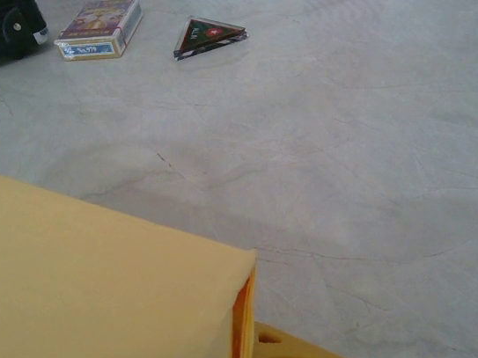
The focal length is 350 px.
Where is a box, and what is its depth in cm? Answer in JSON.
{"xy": [101, 30], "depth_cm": 31.8}
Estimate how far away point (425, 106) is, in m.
0.230
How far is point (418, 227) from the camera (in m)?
0.175
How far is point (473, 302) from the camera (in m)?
0.149
